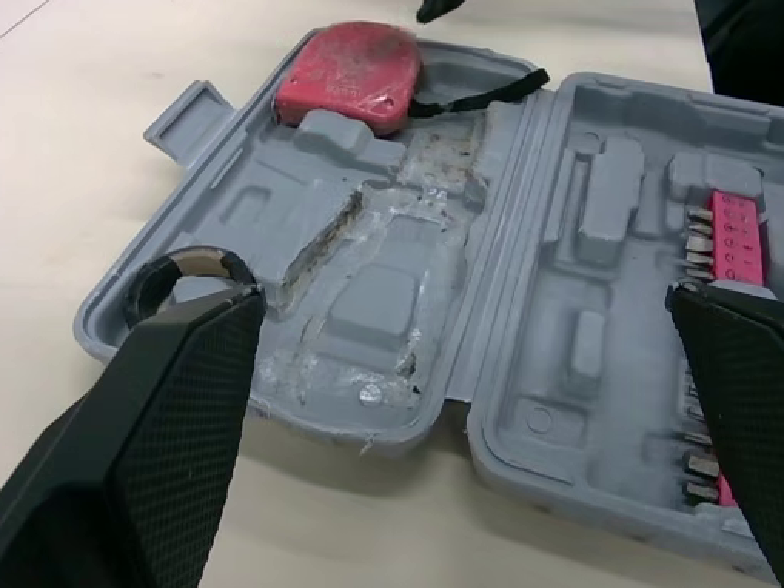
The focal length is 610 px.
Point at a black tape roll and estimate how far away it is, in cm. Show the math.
Position in the image: (157, 276)
Edge pixels: (124, 298), (239, 258)
Size in pixels = sqrt((239 - 124)**2 + (298 - 258)**2) = 122 px
Physical size ~ 3.8 cm
Depth = focal length * physical size / size in pixels = 610 * 3.8 / 122 = 19.0 cm
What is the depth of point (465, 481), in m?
0.169
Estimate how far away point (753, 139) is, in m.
0.257
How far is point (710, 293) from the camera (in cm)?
9.4
